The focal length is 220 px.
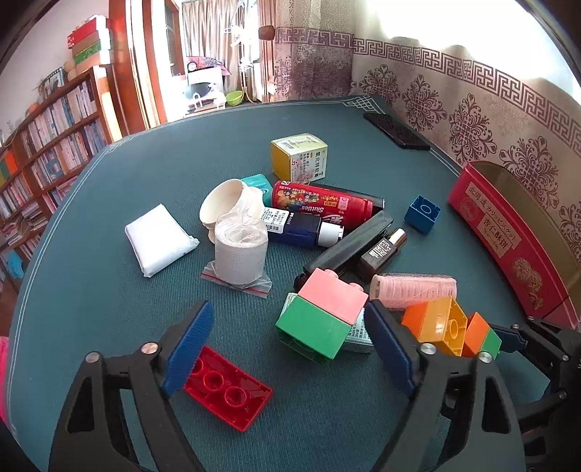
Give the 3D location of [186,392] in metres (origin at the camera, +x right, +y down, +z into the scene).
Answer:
(-0.068, 0.101, 0.114)

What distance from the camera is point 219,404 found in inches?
3.82

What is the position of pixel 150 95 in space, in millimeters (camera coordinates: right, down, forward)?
(-881, -948, 1002)

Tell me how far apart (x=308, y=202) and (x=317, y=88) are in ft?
1.603

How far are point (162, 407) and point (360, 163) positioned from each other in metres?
0.325

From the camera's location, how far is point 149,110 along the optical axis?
1.007 meters

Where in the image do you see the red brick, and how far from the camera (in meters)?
(228, 393), 0.102 meters

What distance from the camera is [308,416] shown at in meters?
0.107

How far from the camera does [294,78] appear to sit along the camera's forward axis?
46.1 cm

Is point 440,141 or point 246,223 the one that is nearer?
point 246,223

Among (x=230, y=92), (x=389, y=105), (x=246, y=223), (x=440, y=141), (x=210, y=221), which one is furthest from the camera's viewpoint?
(x=230, y=92)

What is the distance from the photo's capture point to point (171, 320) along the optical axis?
5.89 inches

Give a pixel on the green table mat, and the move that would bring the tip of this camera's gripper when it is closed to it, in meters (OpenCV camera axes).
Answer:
(108, 204), offset (-0.264, -0.092, 0.119)

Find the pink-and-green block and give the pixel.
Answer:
(322, 312)

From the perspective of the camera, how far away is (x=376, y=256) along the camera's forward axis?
16.5 centimetres

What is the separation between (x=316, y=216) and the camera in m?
0.190

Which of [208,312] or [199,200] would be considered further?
[199,200]

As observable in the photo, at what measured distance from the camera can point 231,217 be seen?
0.159 meters

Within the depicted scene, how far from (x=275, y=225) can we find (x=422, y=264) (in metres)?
0.140

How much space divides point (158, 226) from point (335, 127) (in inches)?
13.81
